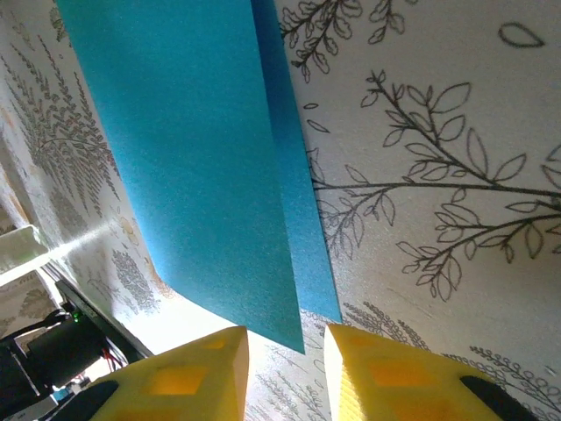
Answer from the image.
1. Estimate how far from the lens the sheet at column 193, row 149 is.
approximately 10.5 cm
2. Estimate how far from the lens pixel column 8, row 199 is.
approximately 44.9 cm
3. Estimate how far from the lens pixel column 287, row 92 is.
approximately 7.5 cm
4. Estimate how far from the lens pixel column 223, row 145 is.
approximately 9.5 cm
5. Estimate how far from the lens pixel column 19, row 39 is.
approximately 16.3 cm
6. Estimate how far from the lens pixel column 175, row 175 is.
approximately 12.0 cm
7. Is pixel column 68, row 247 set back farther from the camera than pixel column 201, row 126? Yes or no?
yes
